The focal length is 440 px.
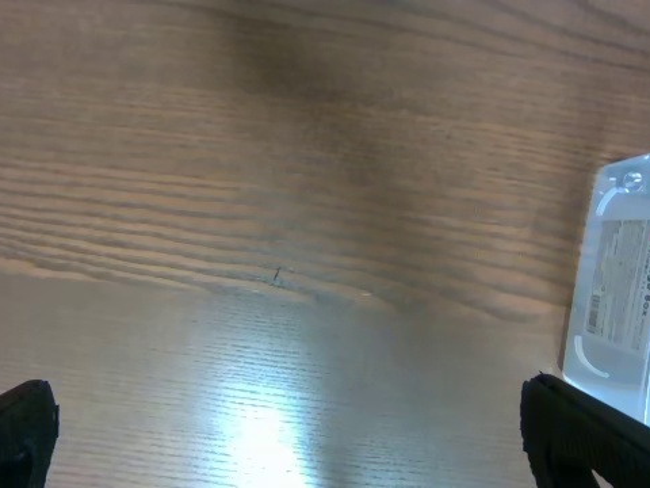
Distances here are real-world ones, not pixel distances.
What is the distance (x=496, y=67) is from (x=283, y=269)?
0.212 meters

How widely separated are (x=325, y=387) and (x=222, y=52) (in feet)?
0.824

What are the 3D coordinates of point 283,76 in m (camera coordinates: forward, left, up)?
(0.310, 0.030, 0.118)

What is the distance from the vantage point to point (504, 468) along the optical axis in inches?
13.27

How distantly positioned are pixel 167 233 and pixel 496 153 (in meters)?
0.245

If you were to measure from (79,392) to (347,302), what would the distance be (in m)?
0.205

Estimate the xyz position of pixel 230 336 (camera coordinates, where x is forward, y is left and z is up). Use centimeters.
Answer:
(31.5, 6.8, -6.7)

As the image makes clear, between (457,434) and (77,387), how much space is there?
281 mm

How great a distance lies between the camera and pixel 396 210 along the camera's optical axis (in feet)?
1.054

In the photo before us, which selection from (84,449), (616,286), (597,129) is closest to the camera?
(616,286)

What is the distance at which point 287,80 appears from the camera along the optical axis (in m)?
0.311

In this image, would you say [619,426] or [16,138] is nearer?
[619,426]

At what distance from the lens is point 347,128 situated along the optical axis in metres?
0.316

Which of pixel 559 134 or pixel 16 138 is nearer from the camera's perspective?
pixel 16 138

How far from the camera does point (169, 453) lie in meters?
0.314

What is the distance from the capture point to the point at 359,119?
316 millimetres

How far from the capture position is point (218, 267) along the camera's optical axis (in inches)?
12.29

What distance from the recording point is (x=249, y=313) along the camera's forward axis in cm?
31.5

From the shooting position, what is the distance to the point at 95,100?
0.984ft

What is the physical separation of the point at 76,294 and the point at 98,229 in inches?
1.94

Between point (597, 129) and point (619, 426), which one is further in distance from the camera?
point (597, 129)

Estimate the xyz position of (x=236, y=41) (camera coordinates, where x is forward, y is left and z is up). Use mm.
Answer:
(306, 63, 143)

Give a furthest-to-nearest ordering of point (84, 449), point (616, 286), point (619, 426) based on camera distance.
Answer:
1. point (84, 449)
2. point (616, 286)
3. point (619, 426)
